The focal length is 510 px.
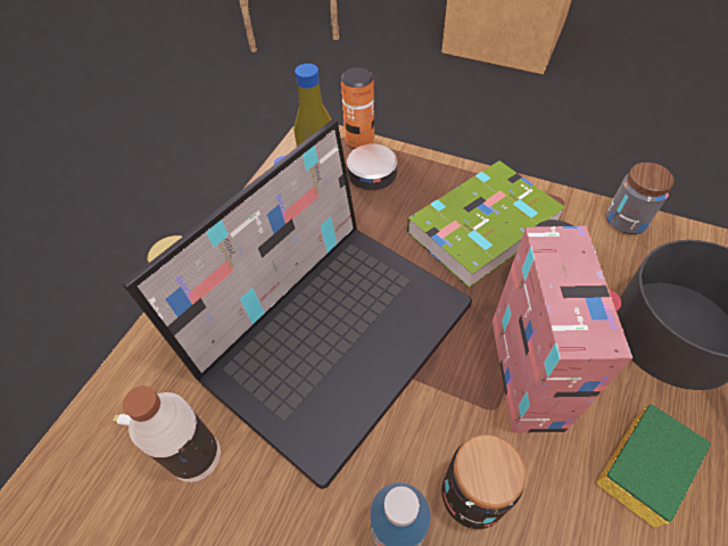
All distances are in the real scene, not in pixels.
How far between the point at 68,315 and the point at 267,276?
3.646ft

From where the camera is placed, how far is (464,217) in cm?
76.9

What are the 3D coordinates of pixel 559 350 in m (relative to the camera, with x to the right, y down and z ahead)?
(0.175, 0.070, 0.454)

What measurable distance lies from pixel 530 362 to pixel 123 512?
483 mm

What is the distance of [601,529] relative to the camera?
21.60 inches

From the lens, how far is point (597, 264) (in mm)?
508

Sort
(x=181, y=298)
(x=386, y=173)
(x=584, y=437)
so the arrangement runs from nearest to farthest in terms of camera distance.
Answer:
(x=181, y=298), (x=584, y=437), (x=386, y=173)

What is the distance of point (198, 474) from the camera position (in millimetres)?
576

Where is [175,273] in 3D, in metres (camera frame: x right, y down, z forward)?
(-0.202, 0.001, 0.541)

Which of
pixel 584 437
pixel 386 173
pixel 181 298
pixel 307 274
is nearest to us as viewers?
pixel 181 298

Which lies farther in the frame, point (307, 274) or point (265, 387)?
point (307, 274)

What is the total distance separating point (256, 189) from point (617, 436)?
1.700 ft

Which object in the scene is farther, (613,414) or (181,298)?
(613,414)

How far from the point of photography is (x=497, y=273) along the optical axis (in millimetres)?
750

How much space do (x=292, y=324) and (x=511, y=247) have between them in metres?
0.34

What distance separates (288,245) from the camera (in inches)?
26.49

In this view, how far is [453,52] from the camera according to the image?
221.2 cm

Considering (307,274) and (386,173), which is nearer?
(307,274)

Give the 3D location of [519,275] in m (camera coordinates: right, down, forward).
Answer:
(0.174, 0.003, 0.567)

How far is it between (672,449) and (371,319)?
38.2 centimetres

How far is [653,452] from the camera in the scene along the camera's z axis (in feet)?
1.83

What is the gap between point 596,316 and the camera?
0.47 meters

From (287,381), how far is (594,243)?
506 mm
